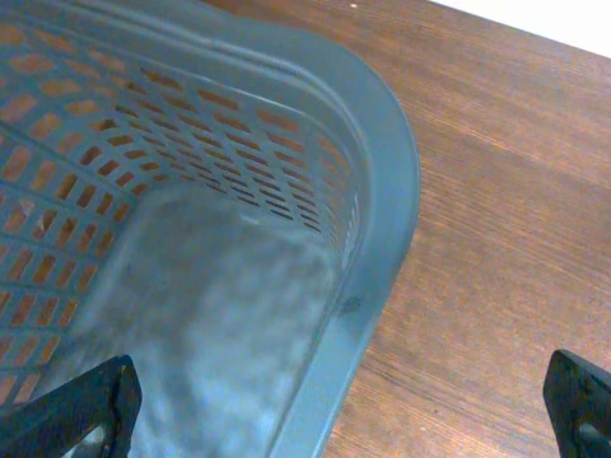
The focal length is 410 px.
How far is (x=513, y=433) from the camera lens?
1.197ft

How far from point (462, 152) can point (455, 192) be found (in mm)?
48

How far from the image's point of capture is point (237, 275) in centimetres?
41.7

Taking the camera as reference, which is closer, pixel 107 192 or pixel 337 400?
pixel 337 400

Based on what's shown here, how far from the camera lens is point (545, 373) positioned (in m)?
0.371

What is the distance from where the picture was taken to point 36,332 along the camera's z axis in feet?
1.275

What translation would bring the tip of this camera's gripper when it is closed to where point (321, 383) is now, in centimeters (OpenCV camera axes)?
(-0.3, 1.6, 3.8)

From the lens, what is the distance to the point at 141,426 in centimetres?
40.1

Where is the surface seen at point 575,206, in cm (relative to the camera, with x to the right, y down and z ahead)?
(27.9, -2.3, 40.1)

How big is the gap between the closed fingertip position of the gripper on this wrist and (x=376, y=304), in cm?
4.3

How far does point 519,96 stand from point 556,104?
41mm

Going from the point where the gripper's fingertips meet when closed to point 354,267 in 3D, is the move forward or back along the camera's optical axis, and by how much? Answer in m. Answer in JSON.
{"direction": "forward", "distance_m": 0.044}

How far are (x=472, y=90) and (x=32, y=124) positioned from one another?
0.413 metres

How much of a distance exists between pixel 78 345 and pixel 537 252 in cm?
46.9

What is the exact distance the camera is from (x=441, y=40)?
1.541ft

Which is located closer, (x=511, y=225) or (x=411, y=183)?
(x=411, y=183)

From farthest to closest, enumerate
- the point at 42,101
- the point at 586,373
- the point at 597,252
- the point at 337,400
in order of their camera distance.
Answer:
1. the point at 597,252
2. the point at 42,101
3. the point at 337,400
4. the point at 586,373

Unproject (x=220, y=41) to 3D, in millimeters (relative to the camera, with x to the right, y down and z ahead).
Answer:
(-33, -75, 168)

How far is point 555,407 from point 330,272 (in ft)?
1.031

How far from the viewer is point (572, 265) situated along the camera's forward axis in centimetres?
38.9

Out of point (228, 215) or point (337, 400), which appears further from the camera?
point (228, 215)

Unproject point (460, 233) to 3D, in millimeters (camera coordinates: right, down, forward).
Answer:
(161, 5, 416)

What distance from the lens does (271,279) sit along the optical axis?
409 mm

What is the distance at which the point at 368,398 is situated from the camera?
395 millimetres

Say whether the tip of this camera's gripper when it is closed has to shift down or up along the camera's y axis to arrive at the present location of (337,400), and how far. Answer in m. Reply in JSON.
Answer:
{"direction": "down", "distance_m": 0.021}

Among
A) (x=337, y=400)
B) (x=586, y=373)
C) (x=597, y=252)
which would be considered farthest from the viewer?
(x=597, y=252)

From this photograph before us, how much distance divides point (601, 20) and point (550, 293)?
0.952 ft
